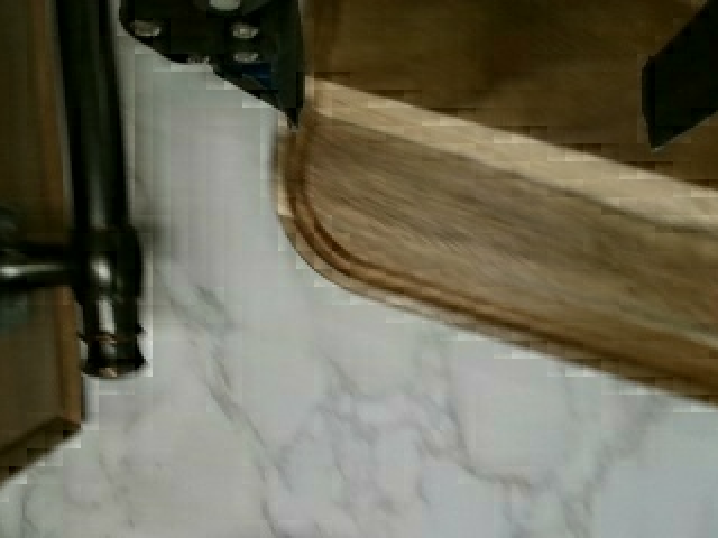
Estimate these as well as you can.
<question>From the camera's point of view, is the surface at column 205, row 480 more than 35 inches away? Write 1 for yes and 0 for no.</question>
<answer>0</answer>
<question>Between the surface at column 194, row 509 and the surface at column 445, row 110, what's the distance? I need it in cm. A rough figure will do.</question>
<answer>distance from the surface at column 194, row 509 to the surface at column 445, row 110 is roughly 23 centimeters</answer>
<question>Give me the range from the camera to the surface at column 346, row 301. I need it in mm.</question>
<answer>Looking through the camera, the surface at column 346, row 301 is about 337 millimeters away.</answer>
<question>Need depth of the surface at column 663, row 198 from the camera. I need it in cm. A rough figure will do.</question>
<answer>The range from the camera to the surface at column 663, row 198 is 32 centimeters.</answer>
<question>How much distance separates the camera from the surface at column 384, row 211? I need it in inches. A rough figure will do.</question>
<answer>From the lens, the surface at column 384, row 211 is about 13 inches away.</answer>
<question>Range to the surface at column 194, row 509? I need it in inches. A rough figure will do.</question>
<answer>Measured from the camera, the surface at column 194, row 509 is 14 inches away.</answer>
